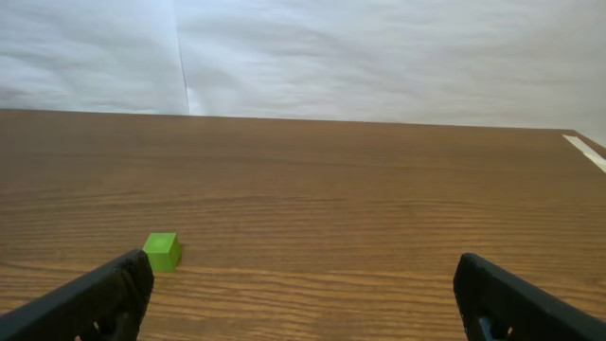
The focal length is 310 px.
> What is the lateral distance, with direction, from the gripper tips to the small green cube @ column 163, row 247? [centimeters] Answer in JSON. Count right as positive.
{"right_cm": -13.8}
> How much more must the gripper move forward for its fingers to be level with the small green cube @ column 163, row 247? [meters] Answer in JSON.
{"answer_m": 0.155}
